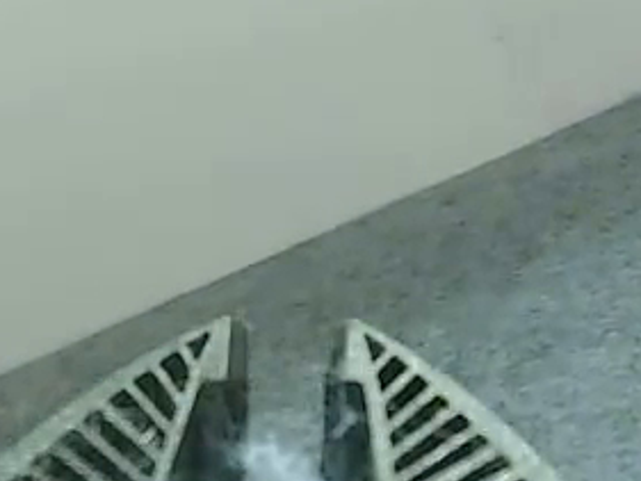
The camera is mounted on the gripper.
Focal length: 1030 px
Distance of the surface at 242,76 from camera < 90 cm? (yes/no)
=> Yes.
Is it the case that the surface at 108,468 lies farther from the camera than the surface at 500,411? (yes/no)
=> No.
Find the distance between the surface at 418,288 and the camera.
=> 43.5 cm.
